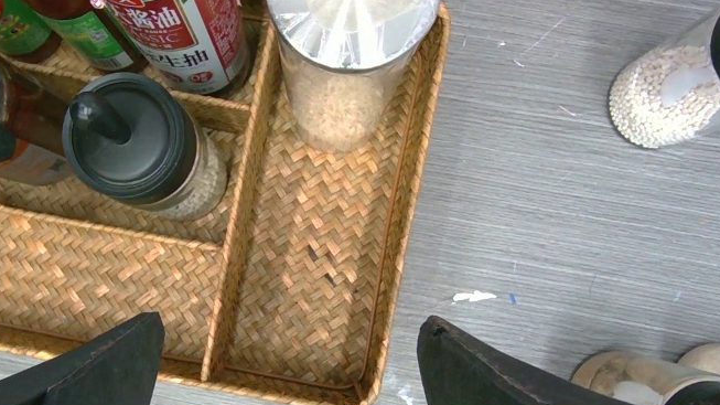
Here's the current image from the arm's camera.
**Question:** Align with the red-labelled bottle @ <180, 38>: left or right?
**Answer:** Going by the photo, left.

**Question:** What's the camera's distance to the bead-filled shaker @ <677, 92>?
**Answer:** The camera is 27.9 cm from the bead-filled shaker @ <677, 92>.

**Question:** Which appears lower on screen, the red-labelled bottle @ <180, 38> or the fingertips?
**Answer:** The fingertips are lower in the frame.

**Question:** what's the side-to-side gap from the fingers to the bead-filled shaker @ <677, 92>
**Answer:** Something like 23.0 cm right.

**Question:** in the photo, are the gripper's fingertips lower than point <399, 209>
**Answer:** Yes.

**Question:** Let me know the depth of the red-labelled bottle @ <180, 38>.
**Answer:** About 23.7 cm from the camera.

